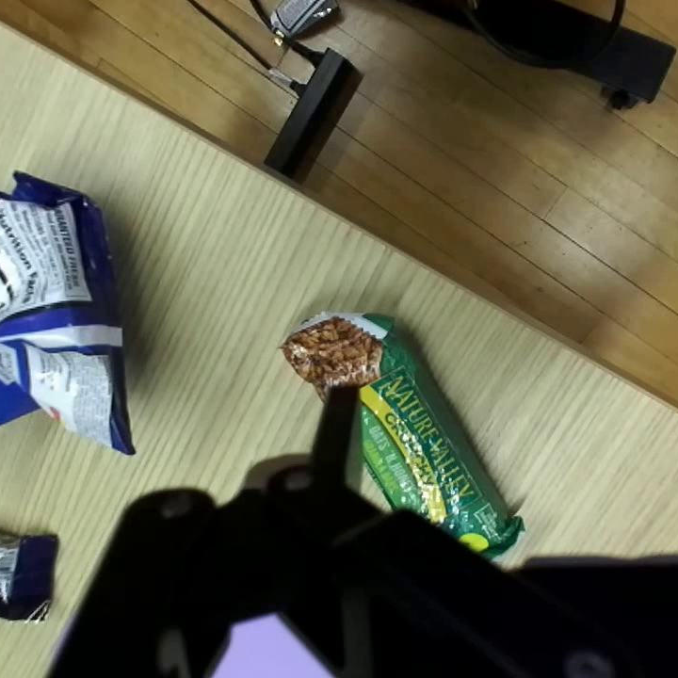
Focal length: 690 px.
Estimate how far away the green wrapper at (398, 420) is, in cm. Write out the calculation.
Physical span ≈ 12.7 cm
Edge pixels: (322, 313), (493, 554)
Span in pixels = √((493 − 322)² + (554 − 313)²) = 296 px
Distance = focal length × physical span ÷ span in pixels = 690 × 12.7 ÷ 296 = 29.6 cm
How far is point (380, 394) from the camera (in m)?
0.286
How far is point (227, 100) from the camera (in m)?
1.029
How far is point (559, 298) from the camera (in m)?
1.012
